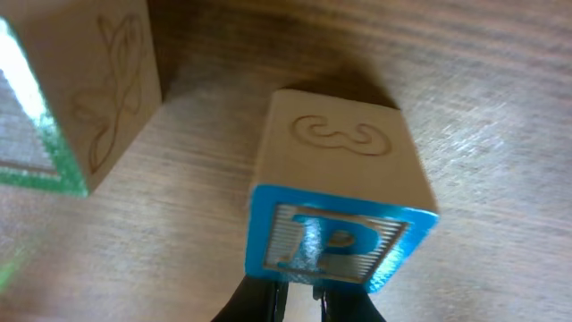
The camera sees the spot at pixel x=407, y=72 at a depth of 0.06 m.
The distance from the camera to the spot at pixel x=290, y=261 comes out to 0.06 m.
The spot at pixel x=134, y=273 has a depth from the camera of 0.14 m.
